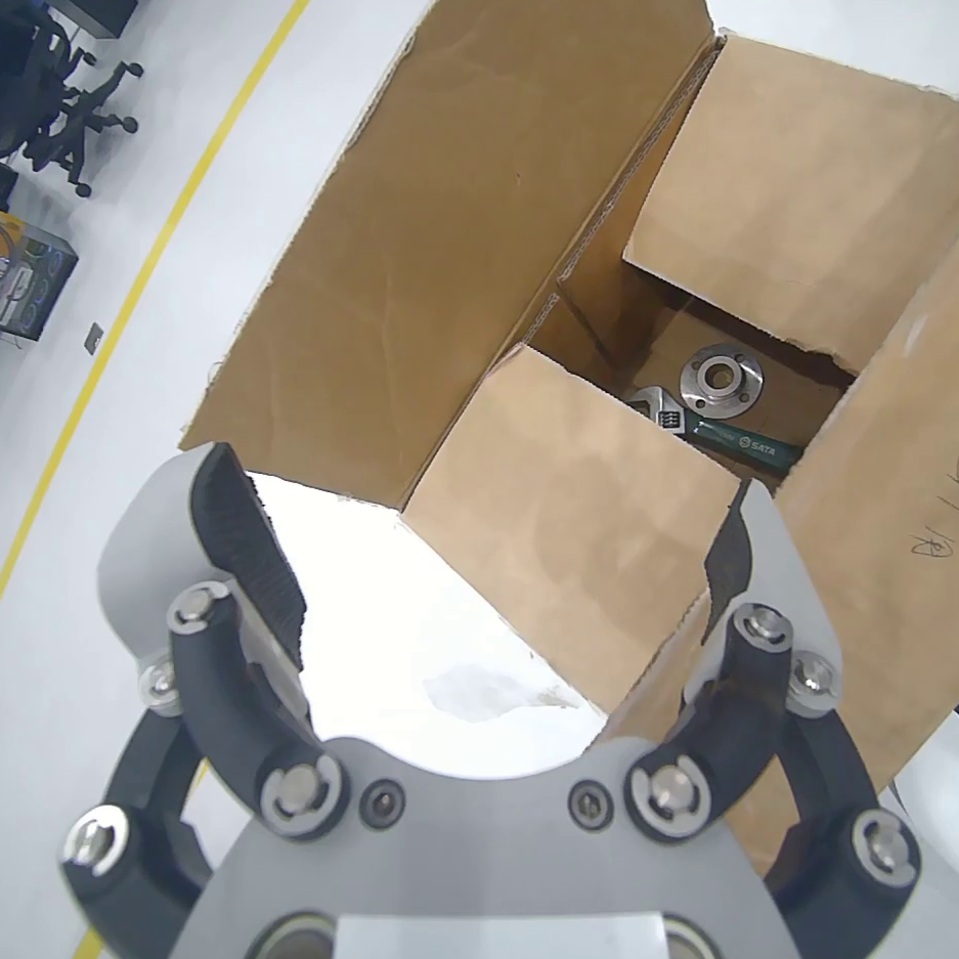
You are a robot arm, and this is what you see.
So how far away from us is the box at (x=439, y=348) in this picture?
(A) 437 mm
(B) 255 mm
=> (B)
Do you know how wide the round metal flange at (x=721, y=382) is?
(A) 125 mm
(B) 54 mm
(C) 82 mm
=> (B)
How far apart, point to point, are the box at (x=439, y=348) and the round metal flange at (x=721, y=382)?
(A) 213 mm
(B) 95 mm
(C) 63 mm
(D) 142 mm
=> (A)
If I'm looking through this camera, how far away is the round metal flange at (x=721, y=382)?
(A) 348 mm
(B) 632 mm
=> (A)
